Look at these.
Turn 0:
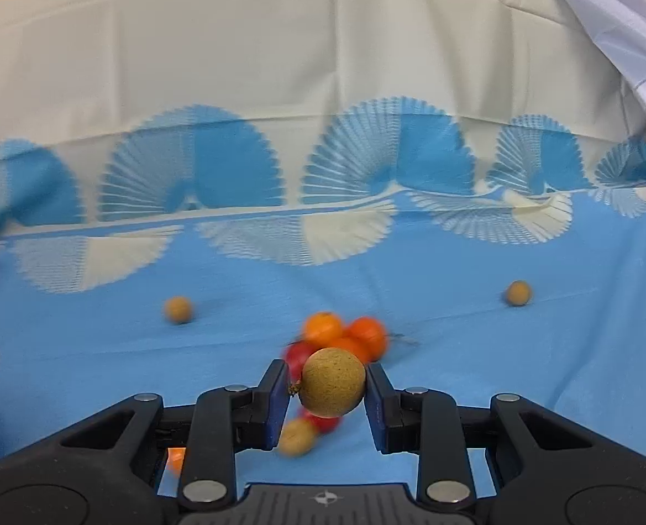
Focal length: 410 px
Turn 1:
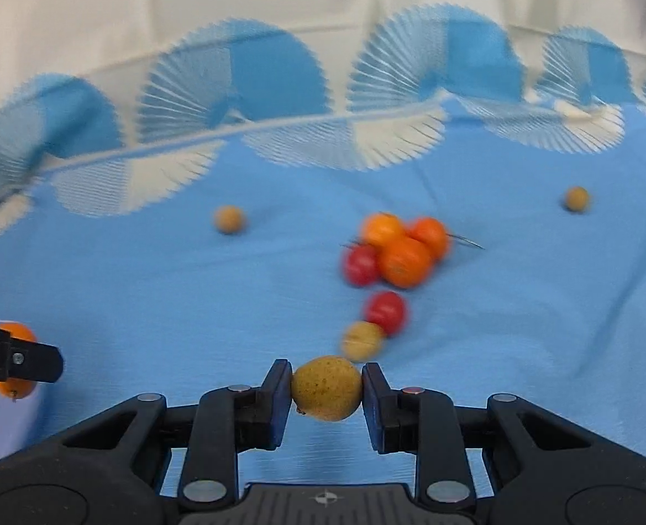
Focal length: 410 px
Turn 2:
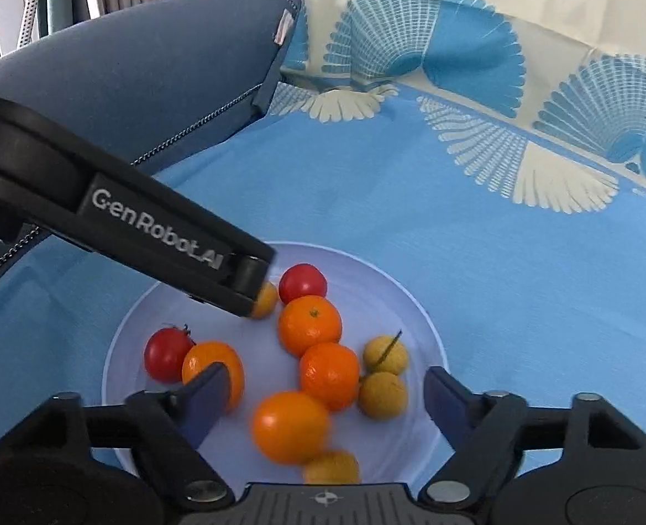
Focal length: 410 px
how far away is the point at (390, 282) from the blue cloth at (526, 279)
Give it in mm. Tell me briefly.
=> Looks like 121mm.
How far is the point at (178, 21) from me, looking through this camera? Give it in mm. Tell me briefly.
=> 377mm or so.
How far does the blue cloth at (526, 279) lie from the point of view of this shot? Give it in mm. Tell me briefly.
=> 297mm or so.
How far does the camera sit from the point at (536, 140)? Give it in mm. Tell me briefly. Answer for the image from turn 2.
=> Somewhere near 424mm.
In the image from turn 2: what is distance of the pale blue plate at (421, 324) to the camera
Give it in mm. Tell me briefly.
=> I'd say 242mm.
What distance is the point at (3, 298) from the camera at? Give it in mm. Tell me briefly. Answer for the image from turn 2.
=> About 241mm from the camera.
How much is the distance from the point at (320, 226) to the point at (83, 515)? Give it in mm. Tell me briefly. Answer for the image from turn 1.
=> My estimate is 337mm.
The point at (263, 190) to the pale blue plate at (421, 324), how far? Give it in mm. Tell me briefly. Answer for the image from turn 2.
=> They're about 190mm apart.
